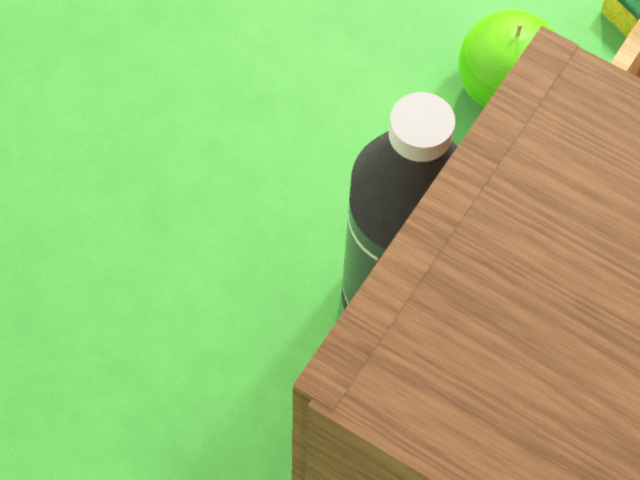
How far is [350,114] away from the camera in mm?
907

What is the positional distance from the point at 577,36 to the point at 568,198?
1.236 ft

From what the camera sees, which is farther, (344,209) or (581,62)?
(344,209)

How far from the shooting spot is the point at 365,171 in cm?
71.8

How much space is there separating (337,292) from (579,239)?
0.959 feet

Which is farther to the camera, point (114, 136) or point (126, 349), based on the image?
point (114, 136)

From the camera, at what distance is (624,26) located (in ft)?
3.05

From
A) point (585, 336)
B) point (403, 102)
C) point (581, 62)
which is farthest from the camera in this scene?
point (403, 102)

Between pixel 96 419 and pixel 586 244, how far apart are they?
34.4 centimetres

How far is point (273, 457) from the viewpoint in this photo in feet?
2.64

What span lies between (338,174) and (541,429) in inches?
14.62

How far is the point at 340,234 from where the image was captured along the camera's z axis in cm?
86.9

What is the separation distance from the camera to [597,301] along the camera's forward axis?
564mm

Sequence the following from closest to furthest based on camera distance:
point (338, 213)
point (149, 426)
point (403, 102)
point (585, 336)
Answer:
1. point (585, 336)
2. point (403, 102)
3. point (149, 426)
4. point (338, 213)

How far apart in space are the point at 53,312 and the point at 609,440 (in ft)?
1.31

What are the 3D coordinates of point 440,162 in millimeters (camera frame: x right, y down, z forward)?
(57, -37, 695)

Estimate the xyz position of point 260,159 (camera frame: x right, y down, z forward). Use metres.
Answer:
(-0.036, -0.049, 0.891)

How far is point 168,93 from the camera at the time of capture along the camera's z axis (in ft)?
2.99

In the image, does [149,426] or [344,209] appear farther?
[344,209]

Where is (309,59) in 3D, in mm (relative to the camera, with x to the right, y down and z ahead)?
(-7, -114, 925)

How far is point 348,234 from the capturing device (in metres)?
0.77

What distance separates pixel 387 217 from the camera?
2.344ft

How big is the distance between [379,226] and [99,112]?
25.8 cm
